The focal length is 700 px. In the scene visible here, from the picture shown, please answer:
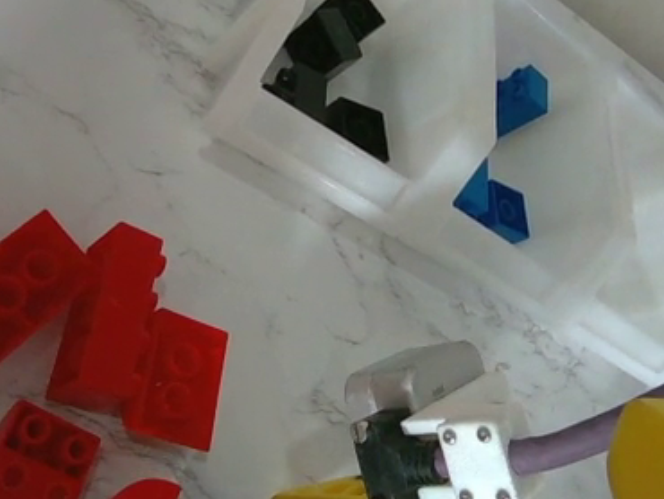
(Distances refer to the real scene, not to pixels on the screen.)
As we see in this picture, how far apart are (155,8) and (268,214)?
120mm

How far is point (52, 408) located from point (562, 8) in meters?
0.614

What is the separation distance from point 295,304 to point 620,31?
23.14 inches

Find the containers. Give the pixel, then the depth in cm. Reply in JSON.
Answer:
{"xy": [279, 0], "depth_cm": 29.7}

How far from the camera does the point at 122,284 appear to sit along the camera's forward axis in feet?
0.817

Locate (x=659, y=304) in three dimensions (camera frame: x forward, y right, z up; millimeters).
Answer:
(508, 221, -36)

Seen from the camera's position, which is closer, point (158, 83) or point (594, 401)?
point (158, 83)

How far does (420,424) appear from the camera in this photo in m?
0.177

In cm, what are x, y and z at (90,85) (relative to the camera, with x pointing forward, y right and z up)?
(30.4, -10.9, 7.4)

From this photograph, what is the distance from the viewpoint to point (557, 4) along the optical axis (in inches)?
26.89

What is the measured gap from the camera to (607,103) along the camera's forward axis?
1.525 ft

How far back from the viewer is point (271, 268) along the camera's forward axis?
1.116 ft

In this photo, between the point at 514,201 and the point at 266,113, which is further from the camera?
the point at 514,201

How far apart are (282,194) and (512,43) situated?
20.6cm

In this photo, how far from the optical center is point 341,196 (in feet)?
1.128

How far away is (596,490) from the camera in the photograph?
0.452 meters

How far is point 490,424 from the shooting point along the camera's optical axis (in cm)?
16.7

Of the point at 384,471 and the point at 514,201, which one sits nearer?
the point at 384,471
